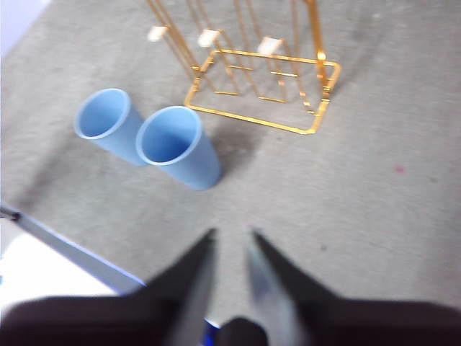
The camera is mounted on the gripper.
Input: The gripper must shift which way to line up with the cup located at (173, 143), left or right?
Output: Looks like left.
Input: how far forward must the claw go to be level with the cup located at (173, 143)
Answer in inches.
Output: 12.8 inches more.
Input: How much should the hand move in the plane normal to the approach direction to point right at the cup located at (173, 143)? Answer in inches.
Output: Move 3.4 inches to the left and 2.1 inches down.
